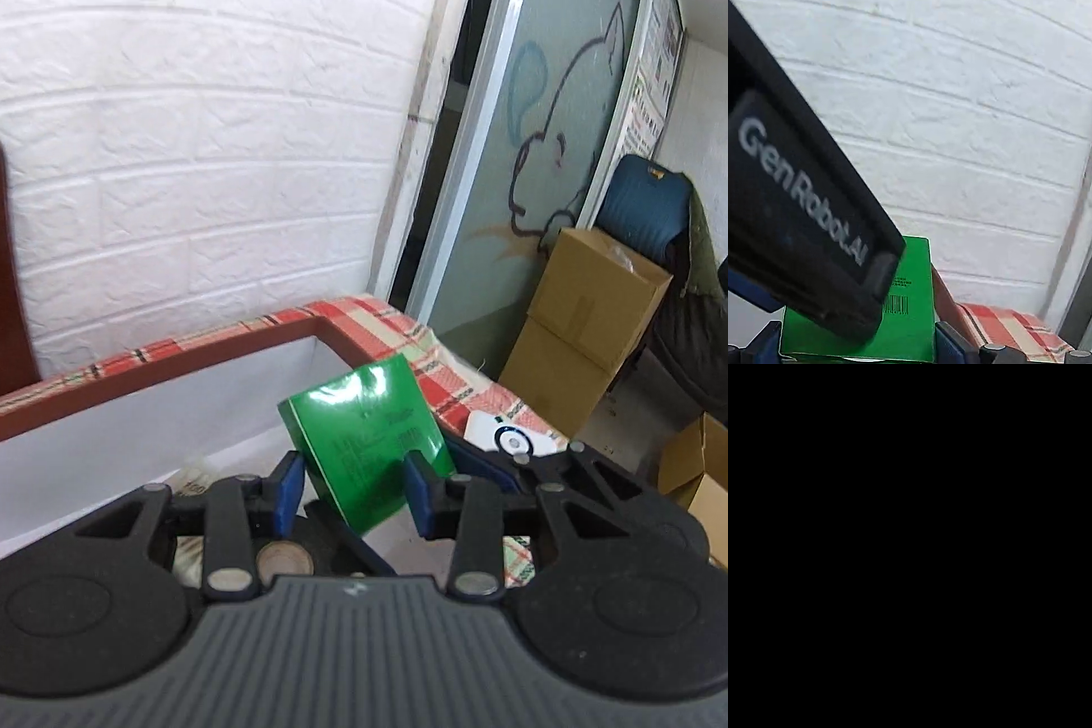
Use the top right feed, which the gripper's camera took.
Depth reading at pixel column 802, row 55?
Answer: 420 mm
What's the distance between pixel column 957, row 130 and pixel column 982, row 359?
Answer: 401 mm
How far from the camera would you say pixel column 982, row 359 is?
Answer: 98 mm
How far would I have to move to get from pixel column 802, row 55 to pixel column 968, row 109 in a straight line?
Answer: 209 mm
